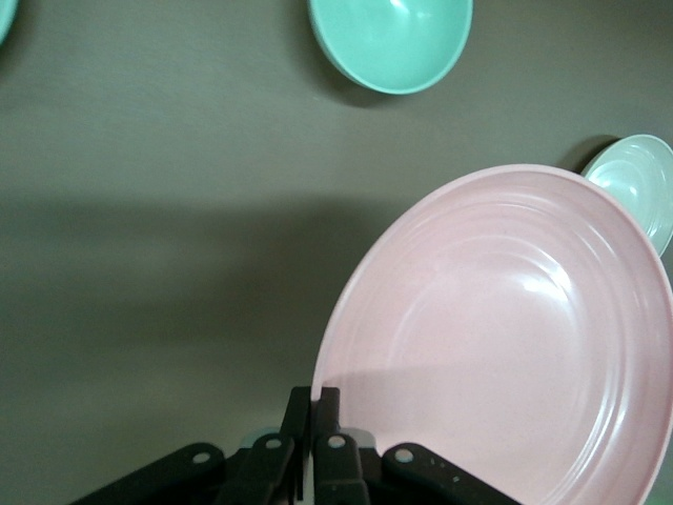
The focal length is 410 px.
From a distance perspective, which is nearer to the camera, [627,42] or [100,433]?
[100,433]

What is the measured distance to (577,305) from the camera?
18.8 centimetres

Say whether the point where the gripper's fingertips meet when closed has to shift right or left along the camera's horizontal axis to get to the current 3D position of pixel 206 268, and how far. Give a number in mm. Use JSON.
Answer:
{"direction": "left", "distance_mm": 106}

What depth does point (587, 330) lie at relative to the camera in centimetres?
19.0

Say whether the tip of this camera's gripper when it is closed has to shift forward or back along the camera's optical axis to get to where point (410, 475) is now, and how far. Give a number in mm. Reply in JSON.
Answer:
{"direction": "back", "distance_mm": 63}

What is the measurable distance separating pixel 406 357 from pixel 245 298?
0.232 metres

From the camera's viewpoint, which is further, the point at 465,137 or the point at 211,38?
the point at 465,137

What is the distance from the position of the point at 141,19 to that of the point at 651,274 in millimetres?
353

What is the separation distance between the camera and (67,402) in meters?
0.340

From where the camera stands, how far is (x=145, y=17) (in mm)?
295

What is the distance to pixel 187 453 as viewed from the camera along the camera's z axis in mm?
110

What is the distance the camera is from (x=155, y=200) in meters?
0.327

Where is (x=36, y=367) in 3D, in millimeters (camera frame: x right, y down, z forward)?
(-244, 89, 325)

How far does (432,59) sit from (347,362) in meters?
0.282

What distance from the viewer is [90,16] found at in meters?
0.284

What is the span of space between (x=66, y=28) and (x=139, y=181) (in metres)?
0.111

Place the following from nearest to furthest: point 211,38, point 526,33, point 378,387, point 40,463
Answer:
point 378,387 → point 211,38 → point 40,463 → point 526,33

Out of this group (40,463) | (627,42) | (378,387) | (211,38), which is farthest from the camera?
(627,42)

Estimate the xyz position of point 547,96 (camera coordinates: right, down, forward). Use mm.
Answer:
(226, -175, 440)

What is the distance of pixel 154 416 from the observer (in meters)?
0.370

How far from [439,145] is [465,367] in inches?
11.03

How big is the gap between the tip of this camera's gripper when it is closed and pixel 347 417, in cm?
1.4

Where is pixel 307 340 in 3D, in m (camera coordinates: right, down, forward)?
(-0.032, 0.083, 0.407)

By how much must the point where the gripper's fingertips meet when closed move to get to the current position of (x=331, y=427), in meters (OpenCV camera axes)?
(0.008, -0.008, -0.035)

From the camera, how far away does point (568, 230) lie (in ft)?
0.568

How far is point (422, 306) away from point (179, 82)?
0.264 metres

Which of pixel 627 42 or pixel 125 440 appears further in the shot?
pixel 627 42
